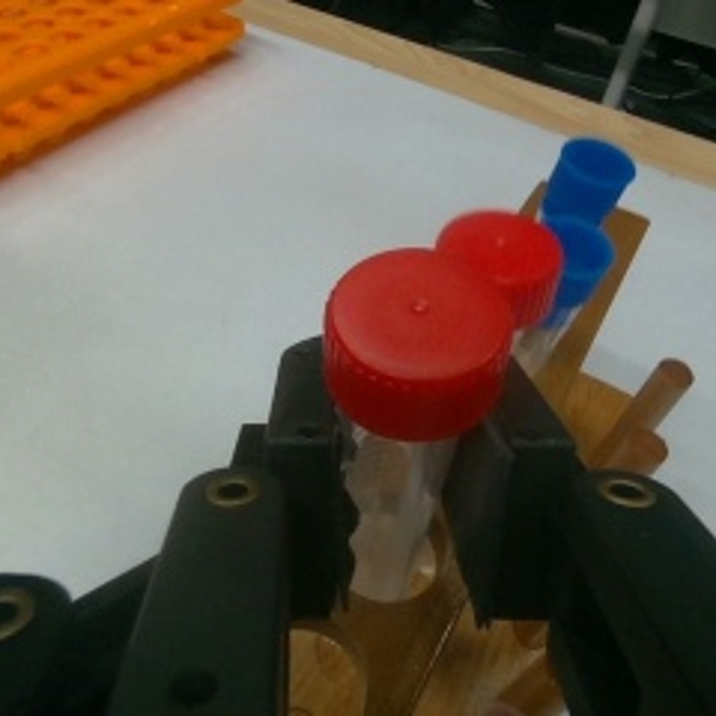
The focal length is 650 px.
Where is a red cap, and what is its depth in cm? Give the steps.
Pixel: (419, 320)
Edges: (419, 249), (419, 440)
Size in pixels = 440 − 249 = 191 px
Physical size ≈ 2.3 cm
Distance from the camera = focal length × physical size ÷ size in pixels = 650 × 2.3 ÷ 191 = 7.8 cm
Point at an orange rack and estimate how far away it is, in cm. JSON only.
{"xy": [19, 67], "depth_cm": 31.2}
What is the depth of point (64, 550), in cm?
20.3
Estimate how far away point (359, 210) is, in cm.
32.8
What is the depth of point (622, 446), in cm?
15.7
